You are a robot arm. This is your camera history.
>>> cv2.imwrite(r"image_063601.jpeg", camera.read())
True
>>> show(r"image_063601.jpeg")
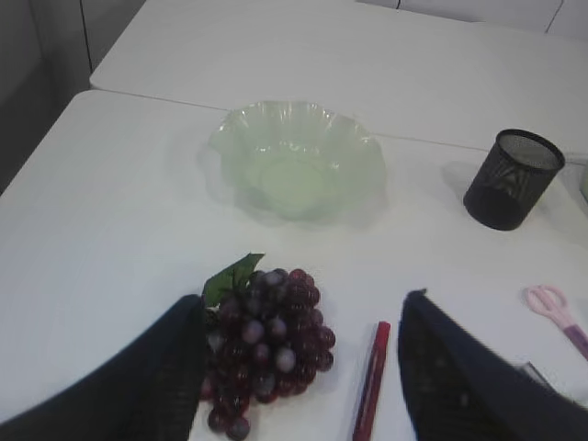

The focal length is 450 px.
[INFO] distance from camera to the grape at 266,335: 0.363 m.
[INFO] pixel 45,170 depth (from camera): 0.536 m.
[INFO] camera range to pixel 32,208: 0.493 m.
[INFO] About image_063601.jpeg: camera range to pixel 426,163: 0.665 m.
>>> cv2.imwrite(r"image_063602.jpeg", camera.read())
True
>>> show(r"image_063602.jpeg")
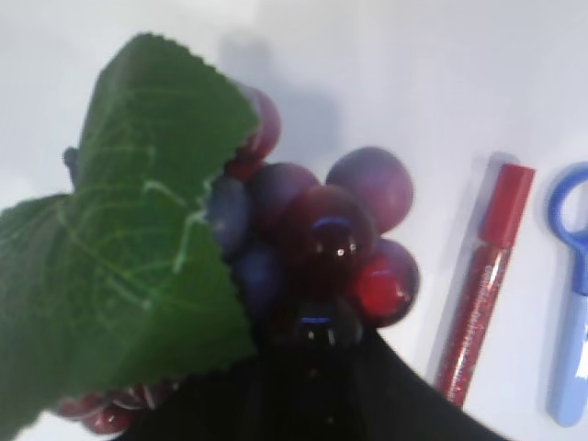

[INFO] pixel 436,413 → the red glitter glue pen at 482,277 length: 0.135 m.
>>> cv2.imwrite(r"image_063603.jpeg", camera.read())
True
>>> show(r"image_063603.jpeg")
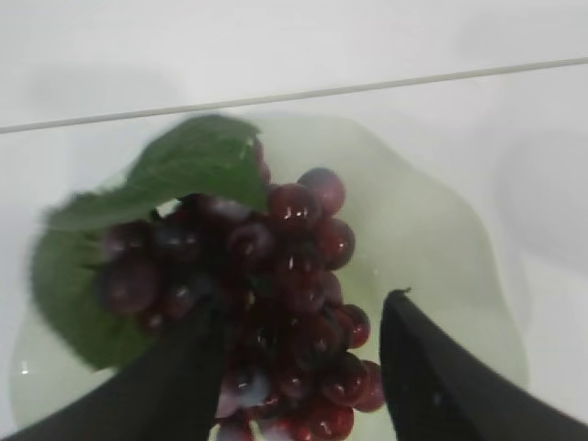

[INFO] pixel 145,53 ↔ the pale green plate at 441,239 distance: 0.225 m.
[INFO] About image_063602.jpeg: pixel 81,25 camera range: 0.171 m.
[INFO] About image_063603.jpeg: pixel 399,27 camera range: 0.306 m.
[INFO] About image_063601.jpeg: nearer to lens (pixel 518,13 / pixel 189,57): Pixel 189,57.
